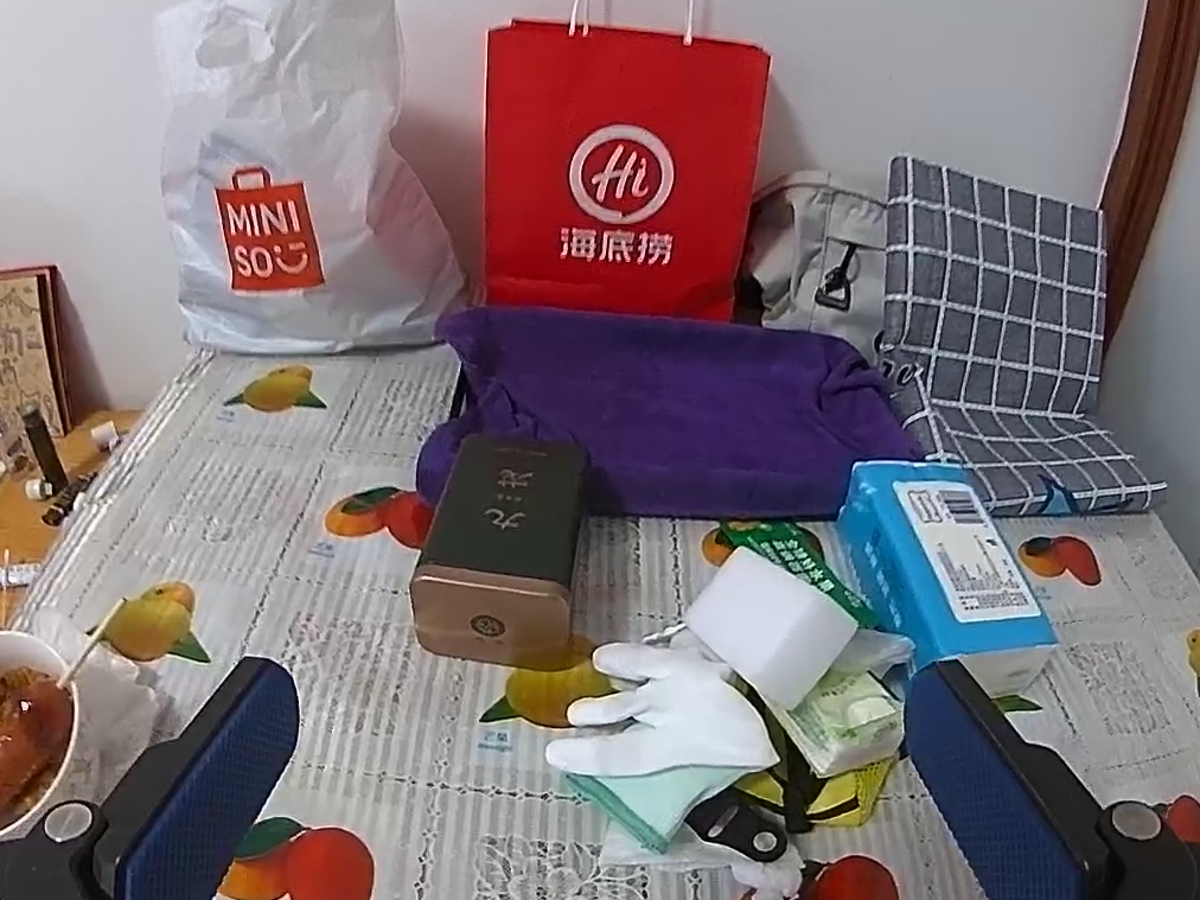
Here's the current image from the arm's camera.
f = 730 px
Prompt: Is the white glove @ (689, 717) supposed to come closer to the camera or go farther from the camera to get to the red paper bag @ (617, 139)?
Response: Farther

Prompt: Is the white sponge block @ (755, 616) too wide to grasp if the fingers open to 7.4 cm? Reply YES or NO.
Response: NO

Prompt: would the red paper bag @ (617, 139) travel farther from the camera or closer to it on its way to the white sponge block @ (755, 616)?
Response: Closer

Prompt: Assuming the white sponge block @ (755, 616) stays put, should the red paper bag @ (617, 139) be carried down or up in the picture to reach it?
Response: Down

